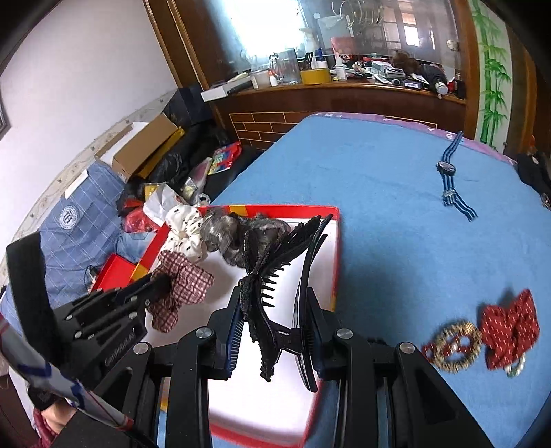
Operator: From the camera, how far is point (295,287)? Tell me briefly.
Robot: Estimated at 21.9 cm.
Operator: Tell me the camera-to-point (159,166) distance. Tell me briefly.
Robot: Maybe 83.3 cm.
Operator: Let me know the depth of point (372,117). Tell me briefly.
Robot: Looks like 46.5 cm.
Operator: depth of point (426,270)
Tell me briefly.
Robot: Point (426,270) sits about 19.3 cm away.
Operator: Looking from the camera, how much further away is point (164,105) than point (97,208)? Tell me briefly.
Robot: Around 32.7 cm, I think.
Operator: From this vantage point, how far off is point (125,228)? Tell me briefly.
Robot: Approximately 81.1 cm.
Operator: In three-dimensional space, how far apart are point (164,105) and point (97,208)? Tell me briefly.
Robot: Somewhere around 87.7 cm.
